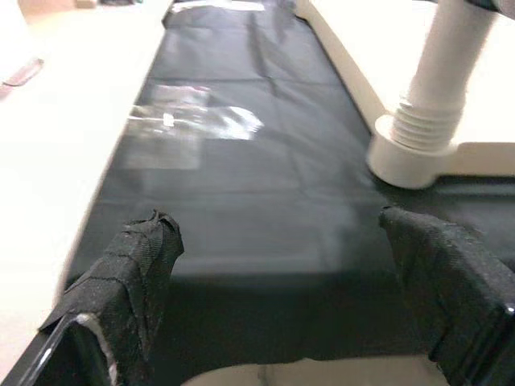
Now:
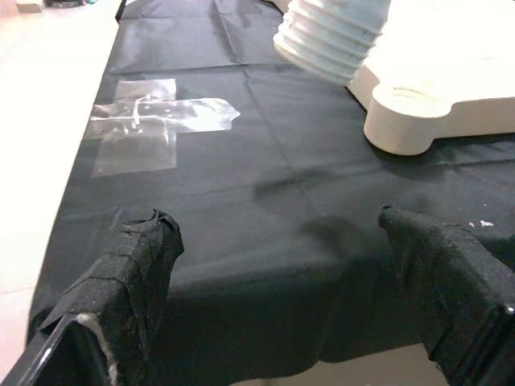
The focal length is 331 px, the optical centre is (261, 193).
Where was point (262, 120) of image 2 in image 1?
[282, 134]
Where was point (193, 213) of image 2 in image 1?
[208, 212]
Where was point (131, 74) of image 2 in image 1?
[169, 79]
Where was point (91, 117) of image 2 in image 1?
[129, 116]
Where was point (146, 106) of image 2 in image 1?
[178, 110]
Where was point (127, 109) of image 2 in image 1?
[161, 112]
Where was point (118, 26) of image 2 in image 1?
[164, 30]
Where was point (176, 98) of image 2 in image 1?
[206, 105]
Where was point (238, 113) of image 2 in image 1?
[260, 125]
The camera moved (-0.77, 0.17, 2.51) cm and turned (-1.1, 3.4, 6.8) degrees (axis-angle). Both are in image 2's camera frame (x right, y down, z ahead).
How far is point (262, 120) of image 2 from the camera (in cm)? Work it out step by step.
Same point in image 1: (282, 134)
Lens distortion: small
Corrected for the turn = (282, 134) rotated by (1.1, -3.4, -6.8) degrees = (255, 127)
Shift in x = 255 - 262 = -7 px, too small to triangulate
Depth: about 31.3 cm
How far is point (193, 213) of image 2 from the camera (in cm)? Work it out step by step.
Same point in image 1: (208, 212)
Lens distortion: small
Corrected for the turn = (208, 212) rotated by (1.1, -3.4, -6.8) degrees = (190, 213)
Shift in x = 190 - 193 = -3 px, too small to triangulate
Depth: about 22.3 cm
